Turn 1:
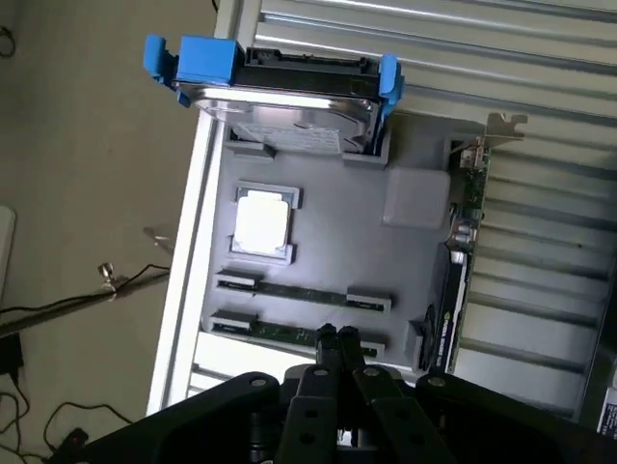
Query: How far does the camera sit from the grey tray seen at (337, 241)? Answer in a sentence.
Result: The camera sees the grey tray seen at (337, 241) at a depth of 12.6 inches.
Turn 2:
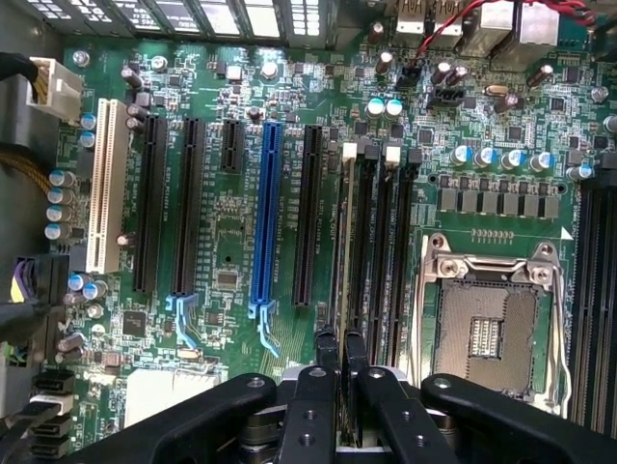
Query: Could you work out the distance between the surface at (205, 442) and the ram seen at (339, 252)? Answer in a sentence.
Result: The ram seen at (339, 252) lies at a distance from the surface at (205, 442) of about 4.8 inches.
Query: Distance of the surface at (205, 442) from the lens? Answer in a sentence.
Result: Relative to the camera, the surface at (205, 442) sits at a depth of 3.4 inches.
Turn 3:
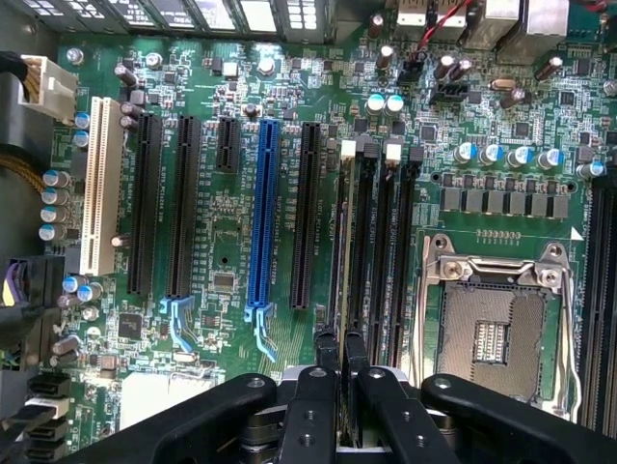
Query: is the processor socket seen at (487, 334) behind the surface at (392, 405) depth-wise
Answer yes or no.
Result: Yes
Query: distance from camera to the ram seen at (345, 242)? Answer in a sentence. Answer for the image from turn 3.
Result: The estimated depth of the ram seen at (345, 242) from the camera is 7.3 inches.
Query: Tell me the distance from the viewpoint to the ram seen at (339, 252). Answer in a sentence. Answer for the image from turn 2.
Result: The ram seen at (339, 252) has a depth from the camera of 7.6 inches.
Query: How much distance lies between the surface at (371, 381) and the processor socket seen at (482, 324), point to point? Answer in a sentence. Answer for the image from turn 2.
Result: The surface at (371, 381) and the processor socket seen at (482, 324) sit about 4.4 inches from each other.
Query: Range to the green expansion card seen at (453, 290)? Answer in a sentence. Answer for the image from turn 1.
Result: The estimated depth of the green expansion card seen at (453, 290) from the camera is 9.4 inches.
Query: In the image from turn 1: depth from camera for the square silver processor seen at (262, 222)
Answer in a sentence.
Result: The camera is separated from the square silver processor seen at (262, 222) by 12.4 inches.
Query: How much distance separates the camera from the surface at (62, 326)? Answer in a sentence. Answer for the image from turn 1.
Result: The camera is separated from the surface at (62, 326) by 48.8 inches.
